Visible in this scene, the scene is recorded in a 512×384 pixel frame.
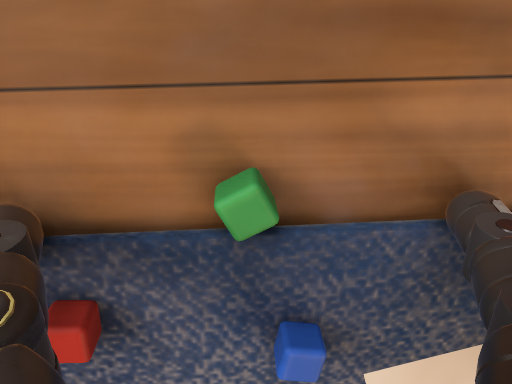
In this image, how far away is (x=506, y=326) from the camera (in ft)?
0.313

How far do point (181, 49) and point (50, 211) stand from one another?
0.285 feet

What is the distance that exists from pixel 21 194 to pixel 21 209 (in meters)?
0.015

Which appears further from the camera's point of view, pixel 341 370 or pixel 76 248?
pixel 341 370

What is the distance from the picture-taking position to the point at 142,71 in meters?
0.143

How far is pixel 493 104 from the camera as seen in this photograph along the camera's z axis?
0.511 feet

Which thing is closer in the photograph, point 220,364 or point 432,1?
point 432,1

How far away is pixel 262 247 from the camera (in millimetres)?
171

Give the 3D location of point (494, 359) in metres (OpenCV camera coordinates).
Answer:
(0.053, 0.038, 0.089)

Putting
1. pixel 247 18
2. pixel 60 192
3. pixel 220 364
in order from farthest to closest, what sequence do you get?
pixel 220 364 → pixel 60 192 → pixel 247 18

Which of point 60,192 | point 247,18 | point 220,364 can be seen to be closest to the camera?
point 247,18

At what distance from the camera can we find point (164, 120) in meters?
0.151

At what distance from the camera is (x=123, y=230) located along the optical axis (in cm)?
17.1

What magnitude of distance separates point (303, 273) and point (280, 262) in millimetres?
12

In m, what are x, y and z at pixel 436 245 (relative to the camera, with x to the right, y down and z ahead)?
(0.080, 0.024, 0.175)

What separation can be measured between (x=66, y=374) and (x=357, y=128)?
182 millimetres

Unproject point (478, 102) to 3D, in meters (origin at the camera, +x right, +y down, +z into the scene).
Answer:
(0.087, -0.035, 0.155)

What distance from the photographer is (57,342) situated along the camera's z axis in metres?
0.161

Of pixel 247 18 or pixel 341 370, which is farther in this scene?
pixel 341 370

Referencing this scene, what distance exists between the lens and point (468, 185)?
17.1 cm

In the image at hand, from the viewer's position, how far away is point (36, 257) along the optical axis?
0.136m

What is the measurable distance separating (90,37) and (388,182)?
0.419 ft

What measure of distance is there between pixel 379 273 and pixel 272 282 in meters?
0.049
